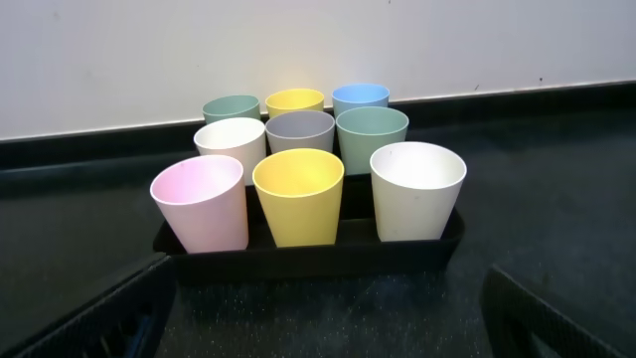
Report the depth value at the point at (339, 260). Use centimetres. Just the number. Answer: 27.3
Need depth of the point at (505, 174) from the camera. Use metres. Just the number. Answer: 0.386
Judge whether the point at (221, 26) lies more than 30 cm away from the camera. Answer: yes
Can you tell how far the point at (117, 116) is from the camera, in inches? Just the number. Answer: 19.2
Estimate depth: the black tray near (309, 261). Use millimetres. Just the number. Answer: 272
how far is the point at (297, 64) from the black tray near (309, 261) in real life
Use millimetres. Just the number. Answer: 291
